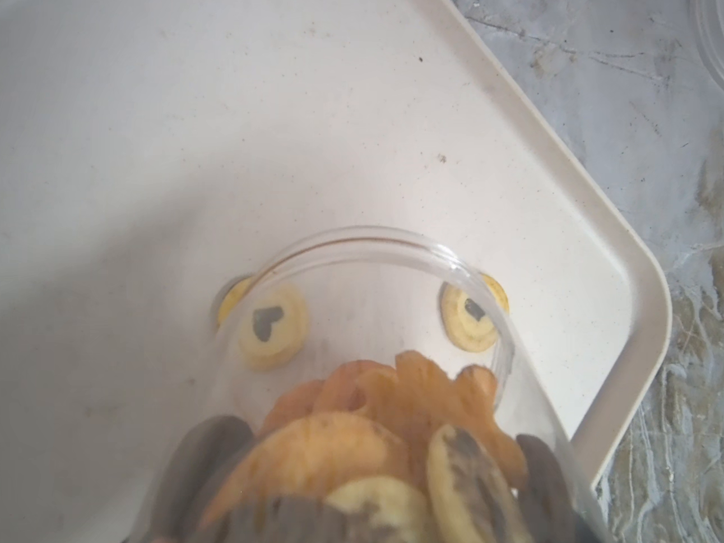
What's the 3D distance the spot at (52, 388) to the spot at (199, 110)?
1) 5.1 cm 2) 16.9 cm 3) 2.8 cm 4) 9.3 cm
4) 9.3 cm

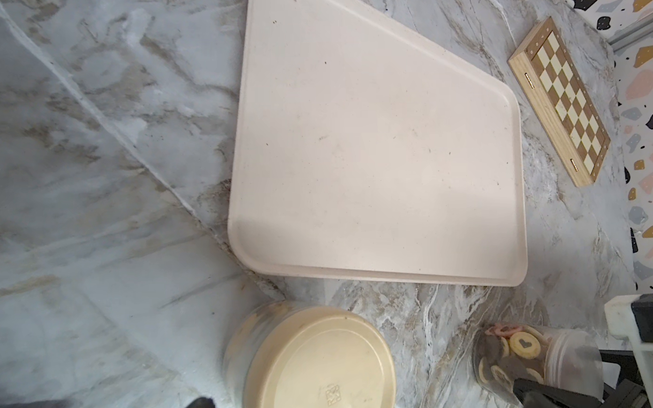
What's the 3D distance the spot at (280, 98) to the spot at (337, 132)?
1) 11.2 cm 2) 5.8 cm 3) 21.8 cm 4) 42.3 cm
2) 5.8 cm

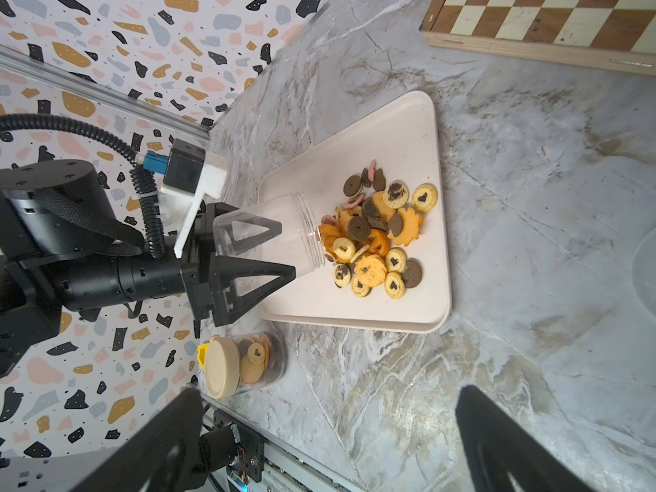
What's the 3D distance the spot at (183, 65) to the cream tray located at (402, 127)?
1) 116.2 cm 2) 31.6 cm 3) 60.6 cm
3) 60.6 cm

